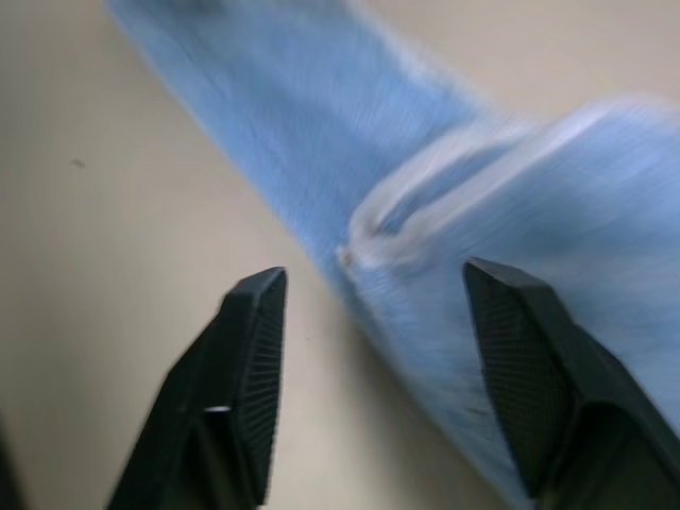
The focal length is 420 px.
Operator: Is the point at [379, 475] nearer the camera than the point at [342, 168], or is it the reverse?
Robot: The point at [379, 475]
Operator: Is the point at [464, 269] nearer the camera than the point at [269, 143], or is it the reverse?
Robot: The point at [464, 269]
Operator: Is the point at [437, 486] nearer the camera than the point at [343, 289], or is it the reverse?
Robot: The point at [437, 486]
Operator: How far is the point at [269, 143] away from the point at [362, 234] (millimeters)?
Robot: 54 mm
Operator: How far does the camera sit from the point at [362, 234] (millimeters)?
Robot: 141 mm
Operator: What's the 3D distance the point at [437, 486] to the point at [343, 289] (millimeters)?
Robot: 60 mm
